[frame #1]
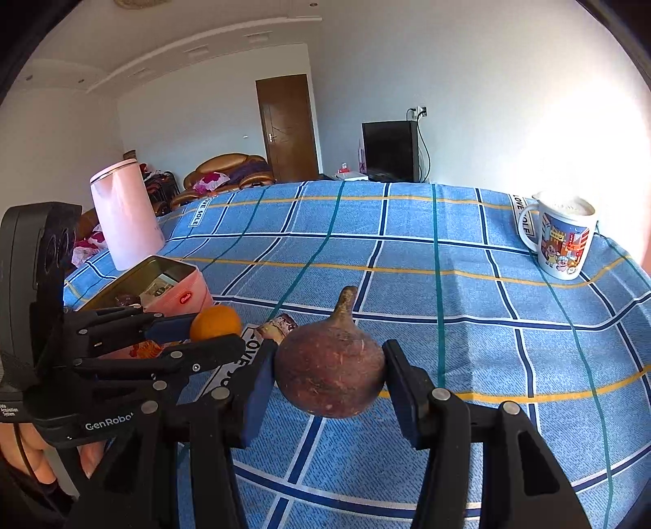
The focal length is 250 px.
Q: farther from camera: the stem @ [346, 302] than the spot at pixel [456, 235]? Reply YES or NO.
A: NO
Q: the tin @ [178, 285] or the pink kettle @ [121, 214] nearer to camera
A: the tin
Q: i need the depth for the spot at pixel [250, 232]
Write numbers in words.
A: forty-one centimetres
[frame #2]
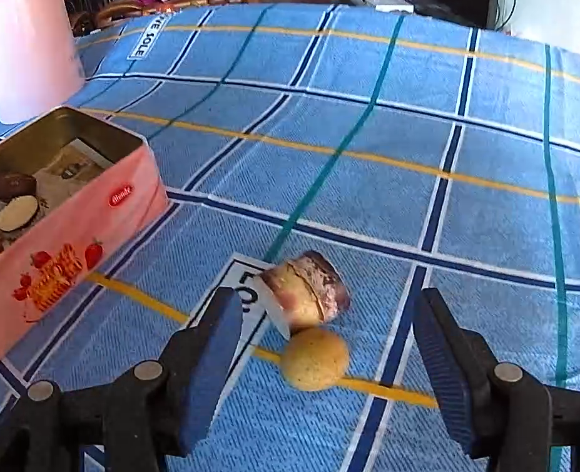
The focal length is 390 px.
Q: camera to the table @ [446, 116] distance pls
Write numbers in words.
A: twenty-nine centimetres
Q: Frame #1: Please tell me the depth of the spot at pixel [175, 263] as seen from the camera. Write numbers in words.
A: twenty-eight centimetres
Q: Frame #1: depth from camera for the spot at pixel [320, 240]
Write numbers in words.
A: thirty-six centimetres
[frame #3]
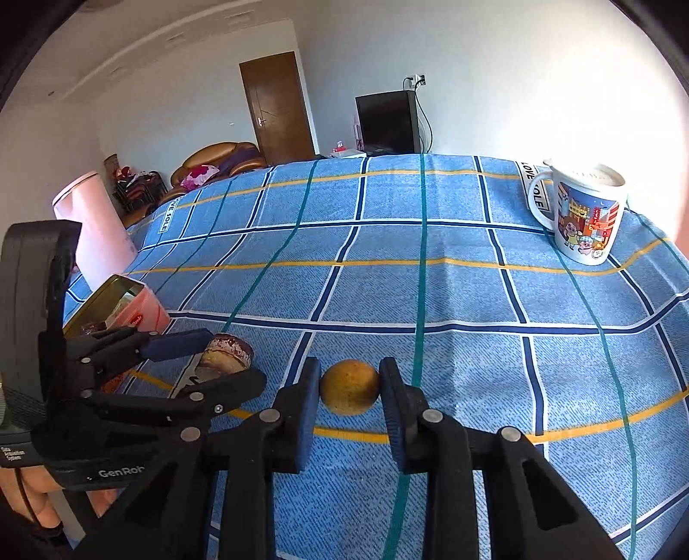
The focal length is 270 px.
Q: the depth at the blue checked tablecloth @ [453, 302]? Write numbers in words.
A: nineteen centimetres
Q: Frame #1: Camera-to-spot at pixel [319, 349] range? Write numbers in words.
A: nine centimetres
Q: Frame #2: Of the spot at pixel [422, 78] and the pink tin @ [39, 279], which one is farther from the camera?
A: the spot at pixel [422, 78]
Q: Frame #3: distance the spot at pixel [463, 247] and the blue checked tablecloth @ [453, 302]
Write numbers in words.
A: eight centimetres
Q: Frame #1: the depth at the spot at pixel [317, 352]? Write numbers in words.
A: nine centimetres
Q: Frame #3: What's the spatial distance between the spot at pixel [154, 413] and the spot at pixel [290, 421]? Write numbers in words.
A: six centimetres
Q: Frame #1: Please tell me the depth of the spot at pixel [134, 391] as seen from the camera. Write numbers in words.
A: eight centimetres
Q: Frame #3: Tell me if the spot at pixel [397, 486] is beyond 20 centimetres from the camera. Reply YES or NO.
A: NO
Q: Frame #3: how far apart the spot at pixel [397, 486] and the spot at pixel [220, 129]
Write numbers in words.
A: four hundred fifty-two centimetres
